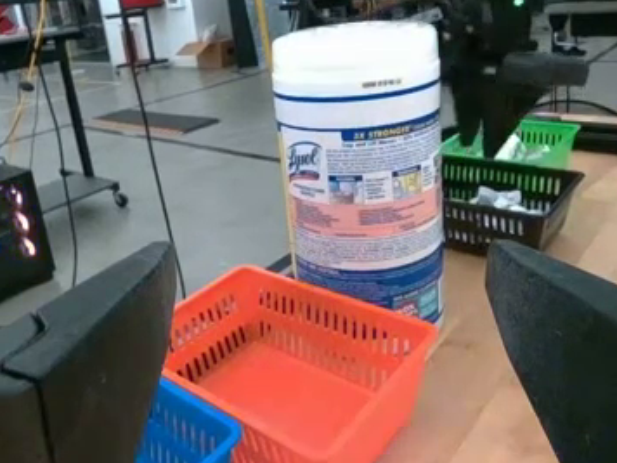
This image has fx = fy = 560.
Operator: Am I supposed to move up or down in my camera frame to point at the orange bin at (x=304, y=358)?
A. up B. down
Robot: B.
Operator: Which way should you move, and how far in each direction, so you point directly at the blue bin at (x=193, y=434)?
A. 5.1 cm to the right; 16.2 cm up B. 5.1 cm to the left; 16.2 cm up C. 5.1 cm to the left; 16.2 cm down D. 5.1 cm to the right; 16.2 cm down
Robot: C.
Operator: How far should the end effector advance along its axis to be level with the blue bin at (x=193, y=434)?
A. 11.3 cm B. 4.4 cm C. 7.1 cm D. 18.2 cm
Robot: A.
Operator: Going 10 cm along the direction the fingers point: short of the orange bin at (x=304, y=358) still?
A. No B. Yes
Robot: B.
